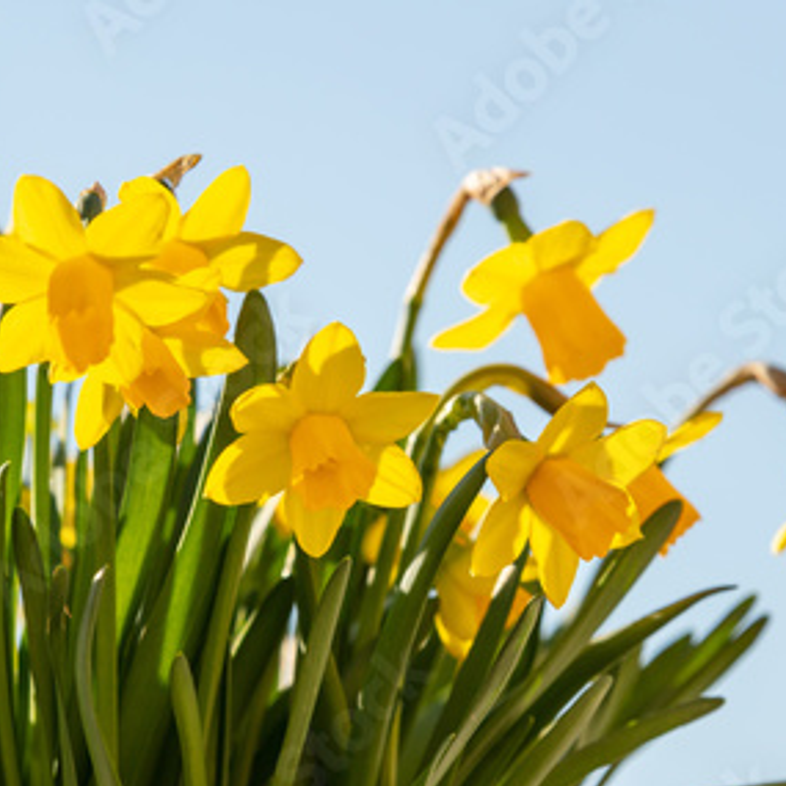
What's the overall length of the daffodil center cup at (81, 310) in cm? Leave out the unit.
2.2

